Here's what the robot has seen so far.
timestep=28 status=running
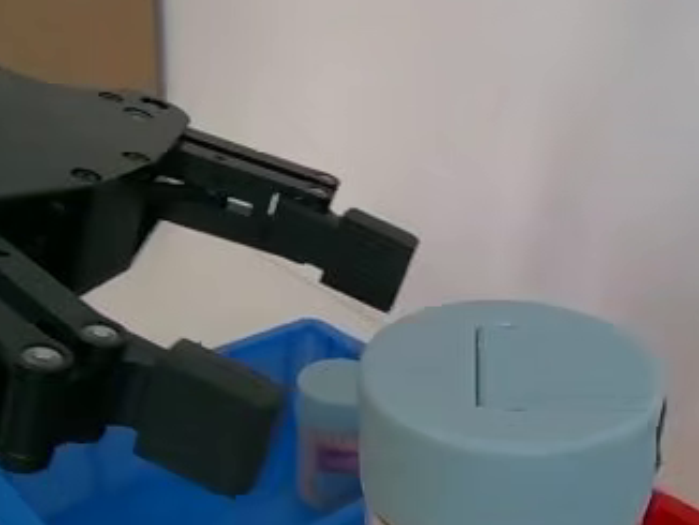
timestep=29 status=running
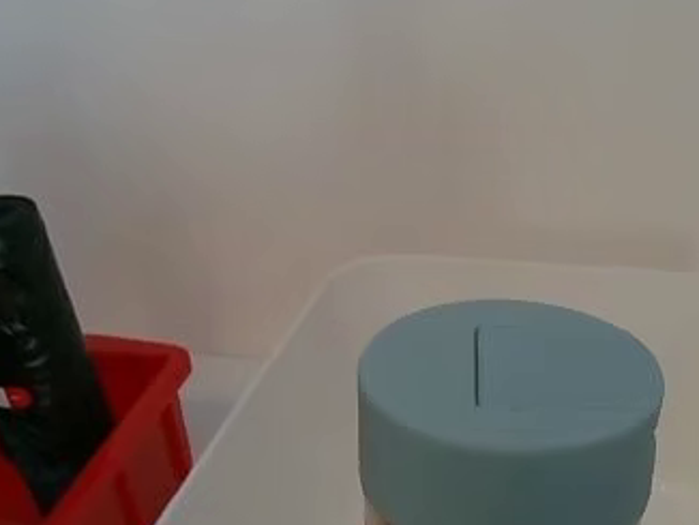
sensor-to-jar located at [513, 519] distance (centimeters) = 10.3
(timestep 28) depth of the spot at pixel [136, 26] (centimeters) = 85.7
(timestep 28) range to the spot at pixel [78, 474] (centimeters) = 49.3
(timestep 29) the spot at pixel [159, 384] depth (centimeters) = 40.4
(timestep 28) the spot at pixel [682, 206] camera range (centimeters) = 48.7
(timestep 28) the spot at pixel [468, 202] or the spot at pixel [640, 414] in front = spot at pixel [640, 414]
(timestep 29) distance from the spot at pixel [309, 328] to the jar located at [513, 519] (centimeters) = 26.0
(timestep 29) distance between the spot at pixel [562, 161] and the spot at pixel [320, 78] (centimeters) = 12.9
